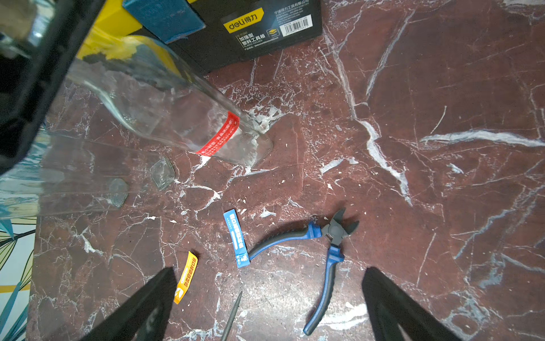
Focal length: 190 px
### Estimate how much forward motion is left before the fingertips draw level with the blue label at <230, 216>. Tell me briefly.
179 mm ahead.

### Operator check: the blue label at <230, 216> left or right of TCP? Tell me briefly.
Left, judging by the image.

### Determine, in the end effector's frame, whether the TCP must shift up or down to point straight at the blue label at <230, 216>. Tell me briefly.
Go down.

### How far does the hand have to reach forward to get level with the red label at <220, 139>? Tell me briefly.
Roughly 106 mm ahead of the tips.

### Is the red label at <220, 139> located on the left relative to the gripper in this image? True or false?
True.

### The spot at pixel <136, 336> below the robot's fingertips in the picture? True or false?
True.

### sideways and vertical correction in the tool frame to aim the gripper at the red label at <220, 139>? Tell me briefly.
Move 45 mm left and 31 mm up.

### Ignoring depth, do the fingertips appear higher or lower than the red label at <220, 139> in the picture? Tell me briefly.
In the picture, the fingertips appear lower than the red label at <220, 139>.

